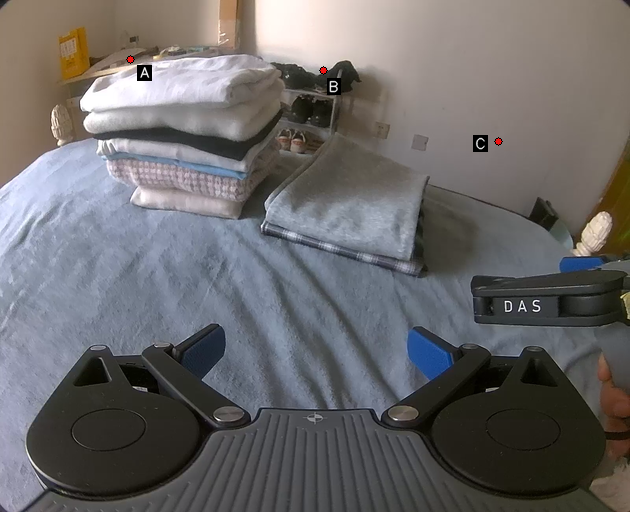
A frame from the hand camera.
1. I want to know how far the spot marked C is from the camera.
130.8 cm.
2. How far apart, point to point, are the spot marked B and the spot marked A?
99.2 cm.
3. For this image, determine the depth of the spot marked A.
99.2 cm.
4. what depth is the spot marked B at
126.3 cm.
